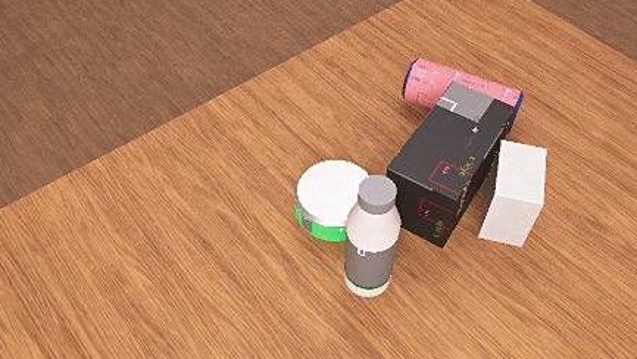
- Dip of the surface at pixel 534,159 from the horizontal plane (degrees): 0
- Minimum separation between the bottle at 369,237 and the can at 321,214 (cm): 1.9
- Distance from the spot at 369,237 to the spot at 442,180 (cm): 10.4
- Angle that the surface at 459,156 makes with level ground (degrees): 0
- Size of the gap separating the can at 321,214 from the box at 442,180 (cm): 0.6
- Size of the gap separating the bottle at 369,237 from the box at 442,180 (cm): 4.4
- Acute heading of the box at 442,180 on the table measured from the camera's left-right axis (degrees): 56
